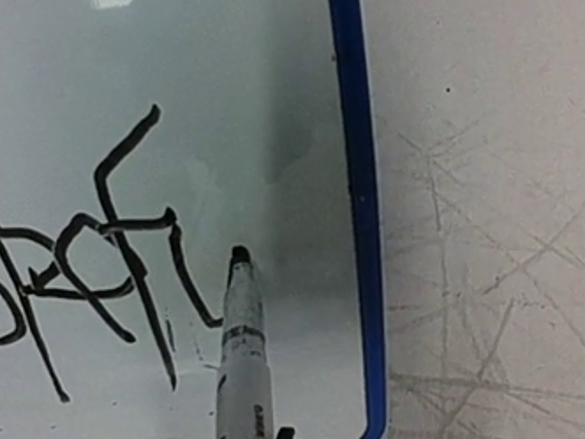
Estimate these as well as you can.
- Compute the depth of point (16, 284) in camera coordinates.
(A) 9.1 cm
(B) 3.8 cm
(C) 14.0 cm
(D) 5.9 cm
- C
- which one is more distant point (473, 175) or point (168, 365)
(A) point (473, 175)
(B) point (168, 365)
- A
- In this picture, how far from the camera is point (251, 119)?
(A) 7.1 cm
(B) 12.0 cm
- B
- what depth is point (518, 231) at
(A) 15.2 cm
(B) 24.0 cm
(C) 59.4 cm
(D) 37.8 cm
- B
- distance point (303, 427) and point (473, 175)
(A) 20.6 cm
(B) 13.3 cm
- B
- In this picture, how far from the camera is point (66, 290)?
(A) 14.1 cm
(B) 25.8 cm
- A
